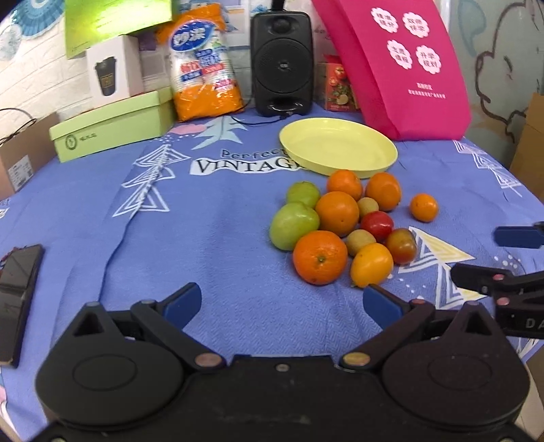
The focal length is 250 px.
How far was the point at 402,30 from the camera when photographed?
0.398 metres

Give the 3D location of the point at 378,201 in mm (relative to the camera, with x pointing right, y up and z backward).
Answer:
(105, 25, -261)

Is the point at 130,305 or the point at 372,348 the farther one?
the point at 130,305

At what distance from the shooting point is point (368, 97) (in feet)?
1.359

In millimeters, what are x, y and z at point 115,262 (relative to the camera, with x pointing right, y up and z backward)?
(-160, -37, -204)

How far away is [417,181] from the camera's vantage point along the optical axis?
32.5 cm

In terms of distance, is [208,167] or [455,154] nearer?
[208,167]

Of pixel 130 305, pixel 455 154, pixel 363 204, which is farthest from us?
pixel 455 154

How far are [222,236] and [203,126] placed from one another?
32.3cm

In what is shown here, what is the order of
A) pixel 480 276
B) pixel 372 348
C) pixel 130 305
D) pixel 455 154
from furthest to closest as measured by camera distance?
pixel 455 154 → pixel 130 305 → pixel 480 276 → pixel 372 348

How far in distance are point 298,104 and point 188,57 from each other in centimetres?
26.2

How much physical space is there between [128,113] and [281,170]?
1.100 ft

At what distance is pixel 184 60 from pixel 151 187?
1.053ft

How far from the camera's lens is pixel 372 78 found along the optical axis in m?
0.383

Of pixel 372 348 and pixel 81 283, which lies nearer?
pixel 372 348

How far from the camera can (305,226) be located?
0.209 m

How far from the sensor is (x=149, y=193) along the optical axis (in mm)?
293

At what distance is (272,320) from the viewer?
172mm

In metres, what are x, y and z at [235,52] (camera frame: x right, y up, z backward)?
(-0.110, 0.413, -0.501)

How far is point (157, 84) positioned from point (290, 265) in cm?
57.0

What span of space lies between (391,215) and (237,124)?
337 mm

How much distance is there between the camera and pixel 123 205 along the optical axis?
27.4 centimetres

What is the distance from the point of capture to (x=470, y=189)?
31.4cm
